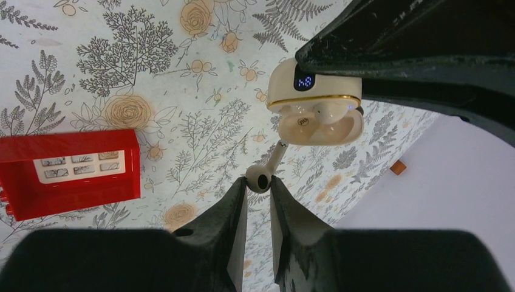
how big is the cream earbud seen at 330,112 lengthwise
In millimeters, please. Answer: Physically, the cream earbud seen at 330,112 is about 17 millimeters in length.
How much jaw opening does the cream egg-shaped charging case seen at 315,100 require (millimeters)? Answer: A gripper closing on the cream egg-shaped charging case seen at 315,100 needs an opening of about 51 millimeters.
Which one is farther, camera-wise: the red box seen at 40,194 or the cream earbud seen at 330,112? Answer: Looking at the red box seen at 40,194 and the cream earbud seen at 330,112, the one further back is the red box.
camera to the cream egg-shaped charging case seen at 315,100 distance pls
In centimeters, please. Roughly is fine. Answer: The distance from the camera to the cream egg-shaped charging case seen at 315,100 is 13 centimeters.
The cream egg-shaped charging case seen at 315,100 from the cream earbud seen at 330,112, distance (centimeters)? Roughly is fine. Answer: The vector from the cream egg-shaped charging case seen at 315,100 to the cream earbud seen at 330,112 has a length of 1 centimeter.
